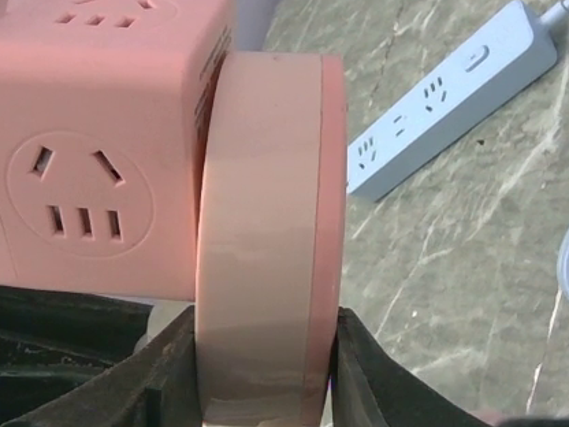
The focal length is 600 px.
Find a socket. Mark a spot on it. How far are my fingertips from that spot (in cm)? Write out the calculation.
Where the fingertips would meet: at (270, 319), depth ≈ 14.9 cm
Socket: at (502, 59), depth ≈ 35.3 cm
Ahead = object depth − fingertip depth = 35.3 − 14.9 = 20.4 cm
Right of the fingertips ≈ 13.0 cm
Down from the fingertips ≈ -12.9 cm
Straight-line distance = √(ahead² + right² + down²) = √(20.4² + 13.0² + (-12.9)²) = 27.4 cm
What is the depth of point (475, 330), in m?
0.347
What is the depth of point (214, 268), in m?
0.125
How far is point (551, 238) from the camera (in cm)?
32.2
